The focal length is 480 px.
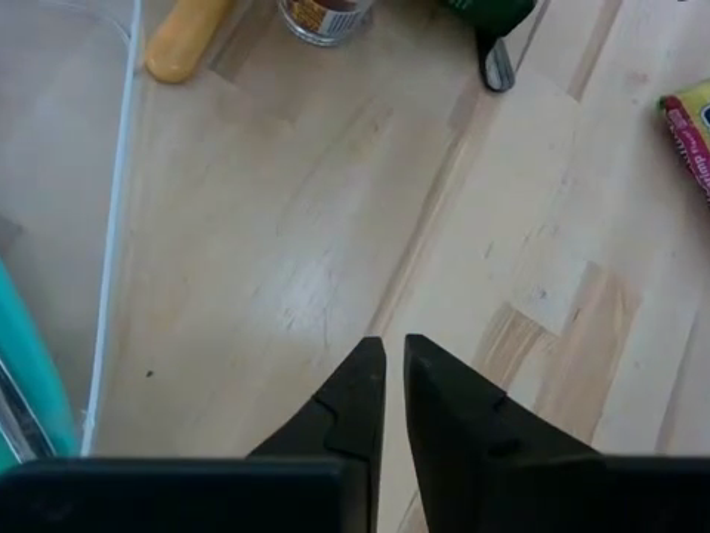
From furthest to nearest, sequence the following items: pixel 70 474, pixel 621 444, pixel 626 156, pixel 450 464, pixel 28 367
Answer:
pixel 626 156 → pixel 621 444 → pixel 28 367 → pixel 450 464 → pixel 70 474

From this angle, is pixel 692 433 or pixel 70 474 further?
pixel 692 433

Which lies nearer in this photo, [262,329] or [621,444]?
[262,329]

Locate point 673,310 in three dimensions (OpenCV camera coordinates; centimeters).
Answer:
(19.1, 2.6, 28.6)

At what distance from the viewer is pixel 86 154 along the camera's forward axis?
0.616 ft

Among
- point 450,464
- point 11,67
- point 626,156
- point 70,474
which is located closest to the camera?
point 70,474

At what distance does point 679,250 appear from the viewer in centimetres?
29.3

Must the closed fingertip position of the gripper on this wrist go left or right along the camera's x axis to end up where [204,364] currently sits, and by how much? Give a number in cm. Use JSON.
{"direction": "left", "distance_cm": 7.1}

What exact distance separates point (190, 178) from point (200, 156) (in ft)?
0.035

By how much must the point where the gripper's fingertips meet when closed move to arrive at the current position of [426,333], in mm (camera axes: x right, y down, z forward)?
(25, 12, 121)

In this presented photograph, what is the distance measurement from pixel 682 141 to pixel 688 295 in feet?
0.305

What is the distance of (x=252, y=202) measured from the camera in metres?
0.208

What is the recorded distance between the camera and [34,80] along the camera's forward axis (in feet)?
0.604

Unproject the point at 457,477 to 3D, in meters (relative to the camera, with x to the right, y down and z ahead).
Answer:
(0.015, 0.031, 0.069)

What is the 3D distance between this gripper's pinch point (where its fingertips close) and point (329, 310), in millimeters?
108

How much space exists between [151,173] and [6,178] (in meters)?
0.051

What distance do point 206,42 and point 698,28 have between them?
321 mm

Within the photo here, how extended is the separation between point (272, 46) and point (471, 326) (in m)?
0.163

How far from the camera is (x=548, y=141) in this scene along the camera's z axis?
26.7cm

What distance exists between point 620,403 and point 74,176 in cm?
29.3

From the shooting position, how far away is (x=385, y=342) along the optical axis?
0.223 metres

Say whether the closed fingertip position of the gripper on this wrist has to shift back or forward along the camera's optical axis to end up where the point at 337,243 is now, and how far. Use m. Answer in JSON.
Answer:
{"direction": "forward", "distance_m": 0.110}

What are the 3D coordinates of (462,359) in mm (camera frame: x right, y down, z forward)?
(53, 46, 236)

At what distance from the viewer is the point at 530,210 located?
0.258 meters

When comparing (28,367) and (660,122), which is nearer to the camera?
(28,367)

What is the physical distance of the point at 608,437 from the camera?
0.261m

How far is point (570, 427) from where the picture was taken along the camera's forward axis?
253 millimetres
